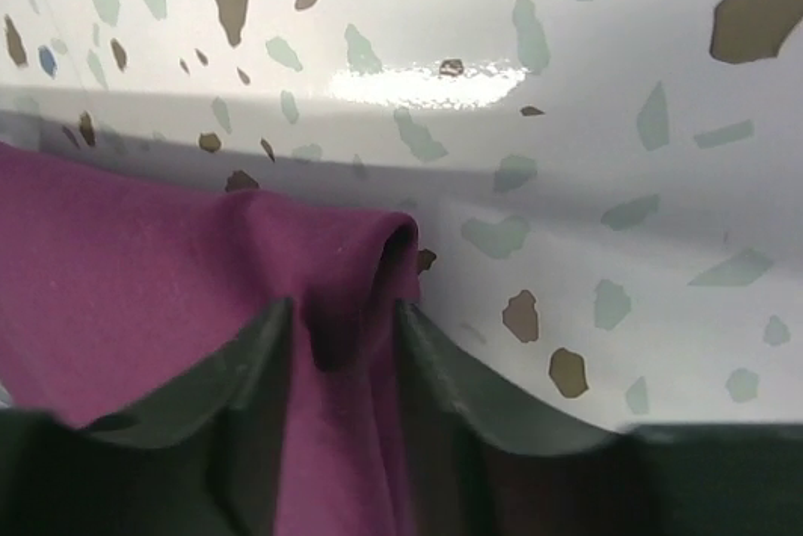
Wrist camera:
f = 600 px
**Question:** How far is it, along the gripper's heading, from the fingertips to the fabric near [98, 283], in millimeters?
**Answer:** 35 millimeters from the fingertips.

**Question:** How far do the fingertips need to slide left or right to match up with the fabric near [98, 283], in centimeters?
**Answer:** Best guess: 8.2 centimeters to the left.

